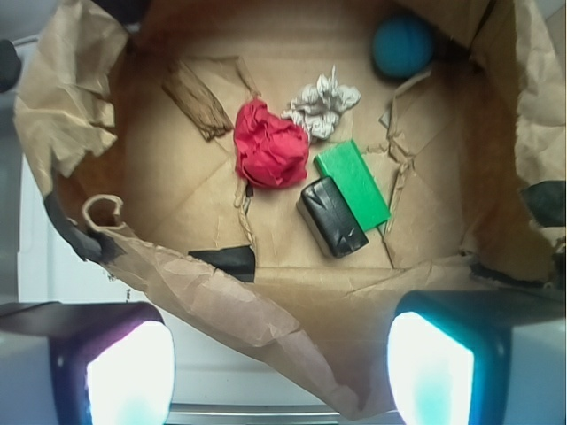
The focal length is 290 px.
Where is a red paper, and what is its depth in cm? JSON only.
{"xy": [272, 145], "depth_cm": 15.7}
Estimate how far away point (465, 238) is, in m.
0.198
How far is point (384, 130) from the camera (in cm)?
20.8
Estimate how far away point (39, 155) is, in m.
0.109
